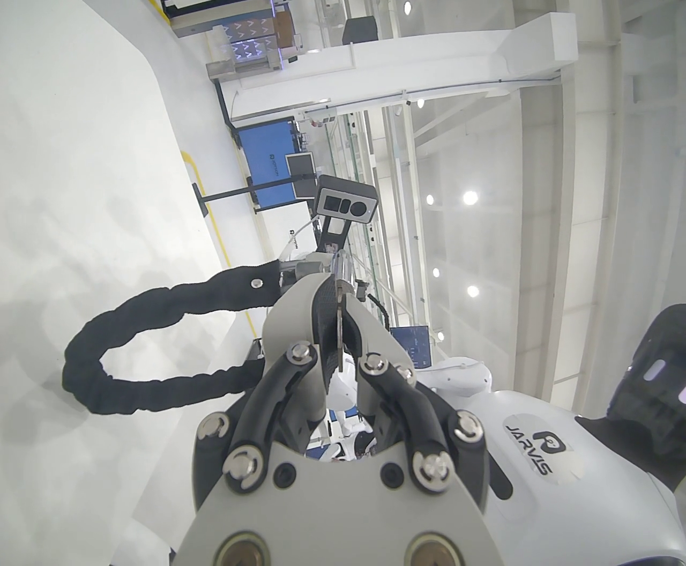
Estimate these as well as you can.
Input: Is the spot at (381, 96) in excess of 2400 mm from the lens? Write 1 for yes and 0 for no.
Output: 1
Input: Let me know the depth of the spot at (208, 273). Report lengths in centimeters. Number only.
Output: 56.9
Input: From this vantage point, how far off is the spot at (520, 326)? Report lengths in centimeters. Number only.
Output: 394.0
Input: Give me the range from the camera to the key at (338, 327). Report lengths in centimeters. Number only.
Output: 12.0
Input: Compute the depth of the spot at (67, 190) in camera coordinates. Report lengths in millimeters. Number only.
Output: 254
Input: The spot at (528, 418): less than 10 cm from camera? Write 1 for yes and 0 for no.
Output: 0
